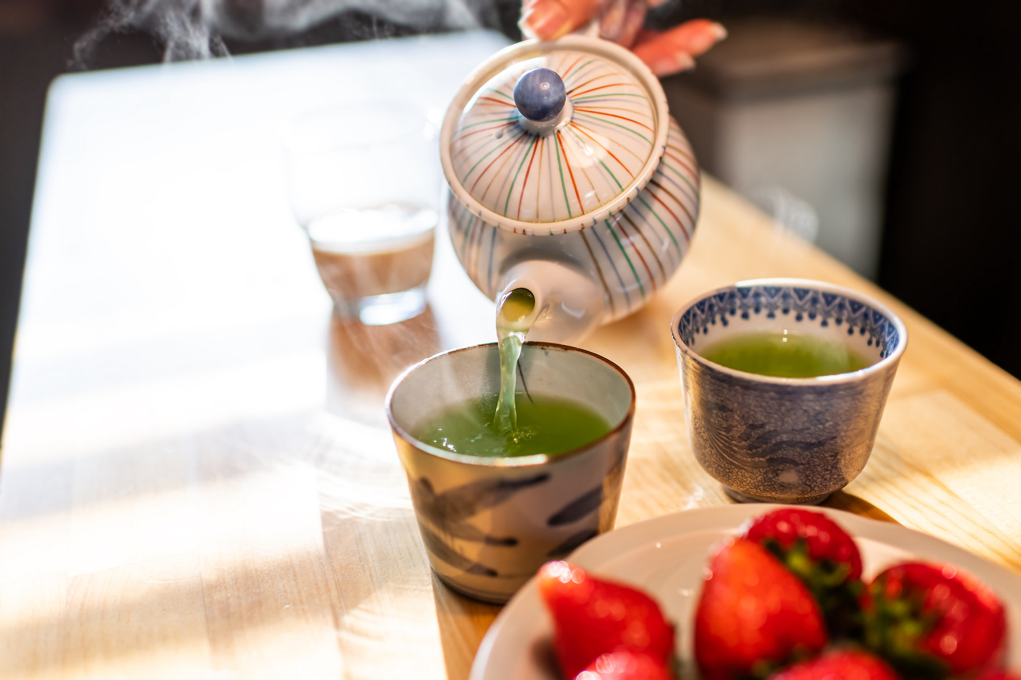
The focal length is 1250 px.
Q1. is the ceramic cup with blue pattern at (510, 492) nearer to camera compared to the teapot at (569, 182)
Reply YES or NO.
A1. YES

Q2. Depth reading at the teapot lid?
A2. It's roughly 47.6 cm from the lens.

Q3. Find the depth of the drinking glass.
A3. About 62.0 cm from the camera.

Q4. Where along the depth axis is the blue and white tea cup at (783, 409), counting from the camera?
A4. Approximately 42.4 cm.

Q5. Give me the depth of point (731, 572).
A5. About 35.9 cm.

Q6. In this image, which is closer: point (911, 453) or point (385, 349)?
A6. Point (911, 453) sits closer.

